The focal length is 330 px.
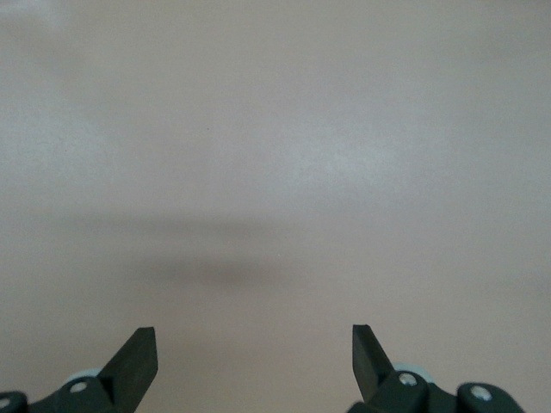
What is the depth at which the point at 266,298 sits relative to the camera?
0.583m

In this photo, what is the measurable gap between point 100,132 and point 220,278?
32.8 cm

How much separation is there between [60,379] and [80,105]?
0.492 meters

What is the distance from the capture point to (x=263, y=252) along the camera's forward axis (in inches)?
22.76

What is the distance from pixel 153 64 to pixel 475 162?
0.570 meters

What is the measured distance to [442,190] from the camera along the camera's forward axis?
564 mm

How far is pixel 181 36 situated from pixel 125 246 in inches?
14.68

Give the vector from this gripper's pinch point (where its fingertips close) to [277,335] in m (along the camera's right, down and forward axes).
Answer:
(0.011, 0.167, 0.423)

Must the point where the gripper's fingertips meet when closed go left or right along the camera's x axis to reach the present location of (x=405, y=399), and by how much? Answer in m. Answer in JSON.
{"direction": "right", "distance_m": 0.048}

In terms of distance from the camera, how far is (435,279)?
57.4 cm

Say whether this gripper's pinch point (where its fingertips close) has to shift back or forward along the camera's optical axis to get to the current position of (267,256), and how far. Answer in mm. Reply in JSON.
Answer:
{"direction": "forward", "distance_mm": 415}

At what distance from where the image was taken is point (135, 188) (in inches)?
22.67

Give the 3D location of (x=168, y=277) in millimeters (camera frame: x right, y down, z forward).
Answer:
(-192, 123, 585)

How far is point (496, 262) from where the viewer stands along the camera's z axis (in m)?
0.570

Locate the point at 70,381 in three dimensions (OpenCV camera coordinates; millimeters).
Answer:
(-66, 55, 105)

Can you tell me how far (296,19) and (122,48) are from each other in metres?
0.298

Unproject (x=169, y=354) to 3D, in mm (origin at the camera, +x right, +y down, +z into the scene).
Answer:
(-195, 264, 594)

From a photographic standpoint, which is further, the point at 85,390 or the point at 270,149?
the point at 270,149

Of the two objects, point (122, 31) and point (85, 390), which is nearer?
point (85, 390)

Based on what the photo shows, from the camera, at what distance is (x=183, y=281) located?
585 mm

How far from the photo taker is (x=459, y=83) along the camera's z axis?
551mm

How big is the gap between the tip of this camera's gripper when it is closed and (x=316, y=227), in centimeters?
41.7

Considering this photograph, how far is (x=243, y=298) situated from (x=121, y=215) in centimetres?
25.7

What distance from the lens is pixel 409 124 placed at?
0.558 meters
